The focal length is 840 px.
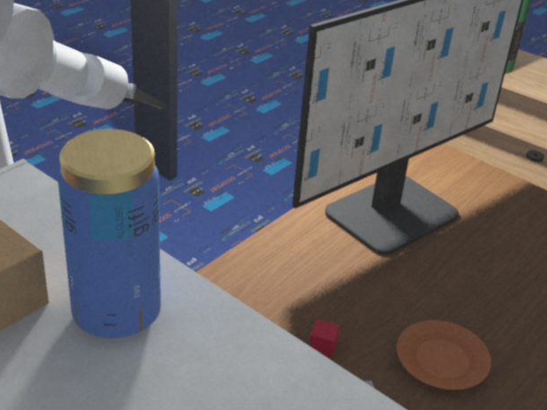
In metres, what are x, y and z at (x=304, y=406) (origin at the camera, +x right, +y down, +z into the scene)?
(0.022, 0.142, 0.591)

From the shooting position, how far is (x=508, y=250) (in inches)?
59.61

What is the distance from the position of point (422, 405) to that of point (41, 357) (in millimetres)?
727

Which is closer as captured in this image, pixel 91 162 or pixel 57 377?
pixel 91 162

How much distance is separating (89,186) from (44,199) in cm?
23.6

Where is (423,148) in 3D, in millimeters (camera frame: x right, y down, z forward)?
(276, -103, 1531)

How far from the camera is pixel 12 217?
74.3 cm

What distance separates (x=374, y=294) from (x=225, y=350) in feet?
2.596

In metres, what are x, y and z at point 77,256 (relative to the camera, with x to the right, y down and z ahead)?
(-0.136, 0.036, 0.587)

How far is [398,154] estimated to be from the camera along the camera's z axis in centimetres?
148.5

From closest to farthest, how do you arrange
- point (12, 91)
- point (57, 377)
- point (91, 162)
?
point (91, 162)
point (57, 377)
point (12, 91)

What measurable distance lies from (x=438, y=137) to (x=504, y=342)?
1.360ft

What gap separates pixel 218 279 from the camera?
1399 millimetres

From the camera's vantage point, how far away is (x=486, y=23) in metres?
1.458

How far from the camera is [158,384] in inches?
23.59

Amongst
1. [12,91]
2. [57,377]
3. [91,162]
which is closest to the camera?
[91,162]

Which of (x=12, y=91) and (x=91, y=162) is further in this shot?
(x=12, y=91)

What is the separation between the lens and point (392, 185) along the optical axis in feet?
5.060

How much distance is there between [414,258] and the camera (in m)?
1.478

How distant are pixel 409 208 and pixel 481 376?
0.427 meters

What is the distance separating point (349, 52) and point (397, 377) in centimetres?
49.2

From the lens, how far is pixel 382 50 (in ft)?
4.287
